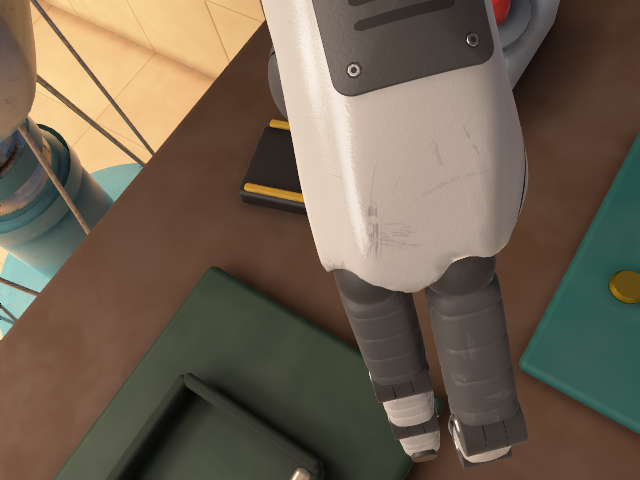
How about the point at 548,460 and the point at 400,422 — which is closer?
the point at 400,422

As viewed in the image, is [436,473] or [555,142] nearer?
[436,473]

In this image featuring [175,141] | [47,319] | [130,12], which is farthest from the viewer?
[130,12]

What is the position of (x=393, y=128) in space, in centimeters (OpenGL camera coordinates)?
(1.5, 2.3, -12.6)

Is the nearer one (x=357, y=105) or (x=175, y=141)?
(x=357, y=105)

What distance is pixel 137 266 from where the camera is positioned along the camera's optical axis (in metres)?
0.44

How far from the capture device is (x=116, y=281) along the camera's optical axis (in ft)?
1.43

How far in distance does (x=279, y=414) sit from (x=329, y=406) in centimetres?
3.0

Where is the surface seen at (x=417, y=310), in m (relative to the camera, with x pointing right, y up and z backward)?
(0.063, -0.046, -0.395)

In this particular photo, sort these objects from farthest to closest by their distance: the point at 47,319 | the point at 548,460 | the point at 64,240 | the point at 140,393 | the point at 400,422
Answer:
the point at 64,240, the point at 47,319, the point at 140,393, the point at 548,460, the point at 400,422

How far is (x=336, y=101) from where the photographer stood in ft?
0.42

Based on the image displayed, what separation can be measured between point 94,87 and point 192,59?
292 millimetres

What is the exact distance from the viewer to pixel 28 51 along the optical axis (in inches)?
20.53

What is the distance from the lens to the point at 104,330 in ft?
1.38

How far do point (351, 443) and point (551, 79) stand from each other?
30.3 centimetres

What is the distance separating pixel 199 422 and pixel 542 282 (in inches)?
9.16

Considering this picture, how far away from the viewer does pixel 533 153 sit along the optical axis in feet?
1.42

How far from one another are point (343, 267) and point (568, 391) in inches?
10.61

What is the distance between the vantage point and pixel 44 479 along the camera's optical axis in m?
0.38

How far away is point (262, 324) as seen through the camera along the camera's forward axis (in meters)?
0.39

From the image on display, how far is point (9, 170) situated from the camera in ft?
2.37

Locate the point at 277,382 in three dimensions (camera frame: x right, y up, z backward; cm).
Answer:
(-2.6, -8.7, -37.3)
